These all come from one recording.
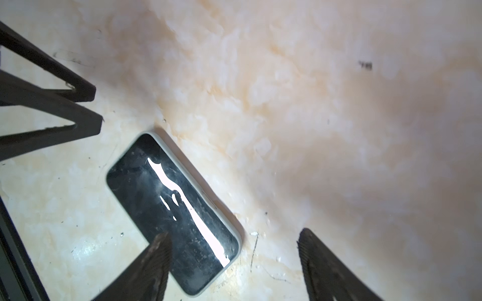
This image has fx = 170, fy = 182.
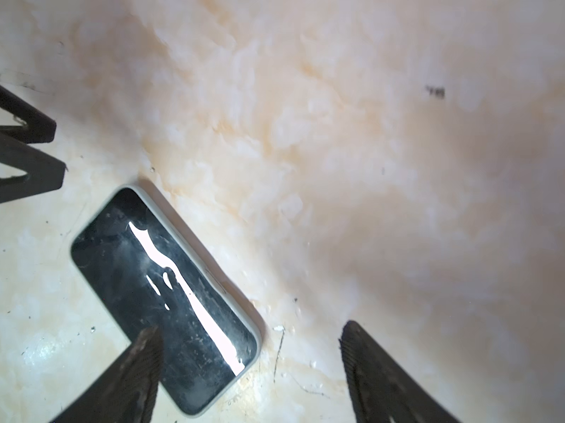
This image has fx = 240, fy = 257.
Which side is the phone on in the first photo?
Left.

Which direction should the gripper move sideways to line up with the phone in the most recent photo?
Left.

